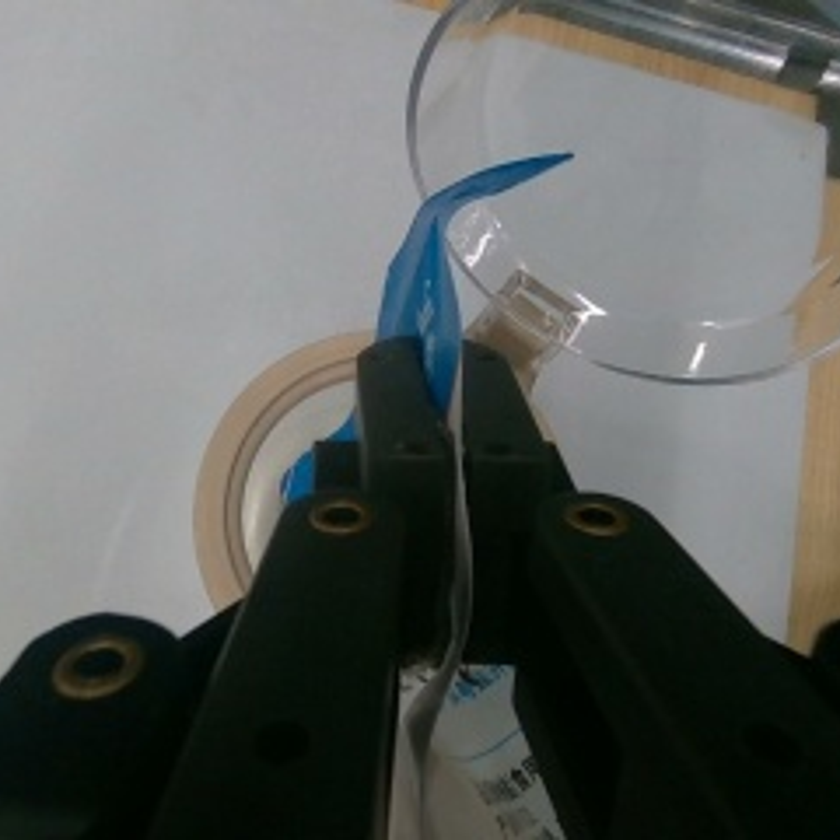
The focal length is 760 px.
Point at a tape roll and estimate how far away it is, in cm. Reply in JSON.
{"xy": [274, 421], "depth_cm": 16.0}
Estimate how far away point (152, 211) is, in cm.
26.6
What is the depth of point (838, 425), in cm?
28.9
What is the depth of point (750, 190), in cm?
29.7
